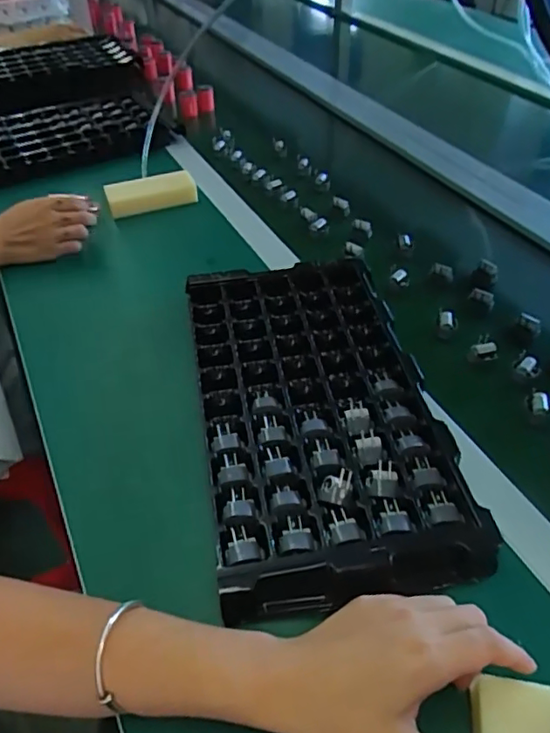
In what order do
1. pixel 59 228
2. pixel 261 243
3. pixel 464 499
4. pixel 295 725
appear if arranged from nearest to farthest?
pixel 295 725, pixel 464 499, pixel 59 228, pixel 261 243

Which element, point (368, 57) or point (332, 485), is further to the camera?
point (368, 57)

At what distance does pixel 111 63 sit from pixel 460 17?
3.305 ft

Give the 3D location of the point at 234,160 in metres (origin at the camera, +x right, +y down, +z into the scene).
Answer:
(-0.065, -0.330, 0.892)

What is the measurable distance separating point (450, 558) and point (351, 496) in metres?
0.082

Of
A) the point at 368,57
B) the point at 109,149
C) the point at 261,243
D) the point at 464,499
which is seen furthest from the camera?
the point at 368,57

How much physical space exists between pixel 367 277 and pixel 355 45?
1183mm

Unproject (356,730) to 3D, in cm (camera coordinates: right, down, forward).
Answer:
(4.4, 19.5, 29.9)

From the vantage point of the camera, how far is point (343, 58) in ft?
5.015

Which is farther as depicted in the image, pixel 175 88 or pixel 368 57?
pixel 368 57

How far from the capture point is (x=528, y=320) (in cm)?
58.7

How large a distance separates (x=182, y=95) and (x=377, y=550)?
92.9 centimetres

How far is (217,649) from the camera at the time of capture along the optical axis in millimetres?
335

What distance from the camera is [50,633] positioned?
0.338 metres

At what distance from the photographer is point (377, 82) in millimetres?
1575

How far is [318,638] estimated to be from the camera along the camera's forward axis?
1.102 feet

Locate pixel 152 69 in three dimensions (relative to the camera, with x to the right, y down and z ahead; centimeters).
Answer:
(-25.4, -61.6, 115.9)

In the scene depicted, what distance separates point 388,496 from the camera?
0.429 m

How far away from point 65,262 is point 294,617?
52.0 cm

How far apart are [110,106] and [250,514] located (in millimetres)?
835

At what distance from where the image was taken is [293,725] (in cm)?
30.7

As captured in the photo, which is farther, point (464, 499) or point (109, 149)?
point (109, 149)

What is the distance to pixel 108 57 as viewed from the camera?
3.635 feet
